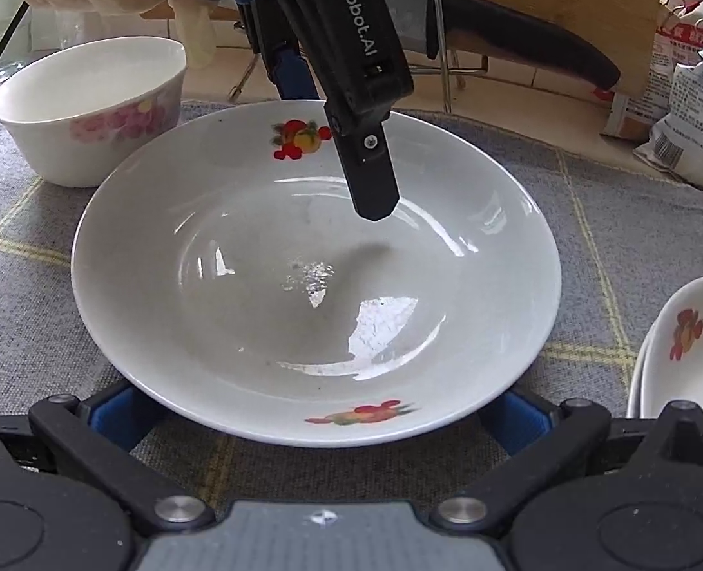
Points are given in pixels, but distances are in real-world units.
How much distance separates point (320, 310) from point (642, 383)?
117 mm

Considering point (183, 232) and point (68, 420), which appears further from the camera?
point (183, 232)

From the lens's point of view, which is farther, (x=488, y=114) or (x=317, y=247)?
(x=488, y=114)

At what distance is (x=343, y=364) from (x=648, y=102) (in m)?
0.317

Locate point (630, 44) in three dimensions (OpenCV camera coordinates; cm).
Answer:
(19.1, -15.8, 25.5)

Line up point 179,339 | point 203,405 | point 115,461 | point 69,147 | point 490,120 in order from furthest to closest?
point 490,120
point 69,147
point 179,339
point 203,405
point 115,461

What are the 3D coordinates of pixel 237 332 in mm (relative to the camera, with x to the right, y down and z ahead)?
(-41, 17, 173)

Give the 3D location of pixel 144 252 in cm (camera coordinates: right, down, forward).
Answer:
(-8.2, -1.3, 18.0)

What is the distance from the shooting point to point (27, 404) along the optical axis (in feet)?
0.459

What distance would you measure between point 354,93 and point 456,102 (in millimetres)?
231

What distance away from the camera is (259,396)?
0.147m

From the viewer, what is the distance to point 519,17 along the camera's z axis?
0.243m

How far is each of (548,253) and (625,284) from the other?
7.5 cm

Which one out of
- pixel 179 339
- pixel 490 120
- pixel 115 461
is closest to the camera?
pixel 115 461

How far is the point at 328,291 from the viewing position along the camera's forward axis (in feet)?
0.614

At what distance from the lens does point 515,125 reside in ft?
1.046

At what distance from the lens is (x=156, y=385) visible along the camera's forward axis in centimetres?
11.0

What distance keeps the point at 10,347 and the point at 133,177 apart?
89 millimetres

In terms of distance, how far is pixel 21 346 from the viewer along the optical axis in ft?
0.511

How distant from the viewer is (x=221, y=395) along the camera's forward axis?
13.8 centimetres

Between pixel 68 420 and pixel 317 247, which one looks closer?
pixel 68 420

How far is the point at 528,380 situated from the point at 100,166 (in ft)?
0.687

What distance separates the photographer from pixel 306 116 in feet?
0.772
